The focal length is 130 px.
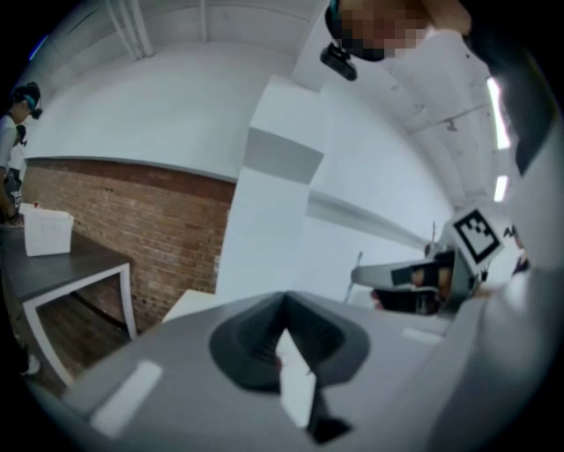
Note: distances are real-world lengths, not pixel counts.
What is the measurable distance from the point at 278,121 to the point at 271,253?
0.679 metres

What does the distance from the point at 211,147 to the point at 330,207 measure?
35.90 inches

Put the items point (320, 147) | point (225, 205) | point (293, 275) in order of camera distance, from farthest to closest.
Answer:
point (293, 275) → point (225, 205) → point (320, 147)

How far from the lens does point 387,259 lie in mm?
1231

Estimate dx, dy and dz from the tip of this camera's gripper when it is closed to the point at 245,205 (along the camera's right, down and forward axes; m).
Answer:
(-0.199, -0.160, 0.548)

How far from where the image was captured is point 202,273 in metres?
0.752

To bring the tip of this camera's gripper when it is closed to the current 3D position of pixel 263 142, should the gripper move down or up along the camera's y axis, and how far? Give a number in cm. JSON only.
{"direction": "up", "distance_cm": 45.6}

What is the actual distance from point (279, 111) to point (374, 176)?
957mm

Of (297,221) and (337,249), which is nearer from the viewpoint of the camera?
(297,221)

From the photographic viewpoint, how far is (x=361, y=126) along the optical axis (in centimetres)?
101.2

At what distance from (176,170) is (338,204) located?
1.185m

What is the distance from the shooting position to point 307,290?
0.944 m

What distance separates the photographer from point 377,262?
3.860 ft

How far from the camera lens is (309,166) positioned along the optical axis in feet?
2.207

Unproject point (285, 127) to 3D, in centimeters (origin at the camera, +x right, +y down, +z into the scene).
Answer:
(1.5, -48.5, 56.5)

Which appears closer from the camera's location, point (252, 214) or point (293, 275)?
point (252, 214)

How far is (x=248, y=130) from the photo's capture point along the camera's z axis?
1.729 ft

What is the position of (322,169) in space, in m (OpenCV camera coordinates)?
(0.269, -0.383, 0.828)

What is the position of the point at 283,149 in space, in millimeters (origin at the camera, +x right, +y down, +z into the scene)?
(2, -379, 603)

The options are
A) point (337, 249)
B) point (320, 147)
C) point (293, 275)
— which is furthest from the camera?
point (337, 249)

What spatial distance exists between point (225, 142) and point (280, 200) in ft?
1.603

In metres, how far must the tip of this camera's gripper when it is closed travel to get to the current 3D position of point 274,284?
0.644

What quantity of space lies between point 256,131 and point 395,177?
1.451 metres

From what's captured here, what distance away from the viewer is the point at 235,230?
2.109ft

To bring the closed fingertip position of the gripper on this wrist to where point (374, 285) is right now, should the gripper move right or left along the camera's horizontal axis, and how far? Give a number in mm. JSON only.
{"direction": "right", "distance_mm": 99}

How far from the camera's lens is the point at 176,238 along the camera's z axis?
2.332ft

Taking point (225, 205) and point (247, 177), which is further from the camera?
point (225, 205)
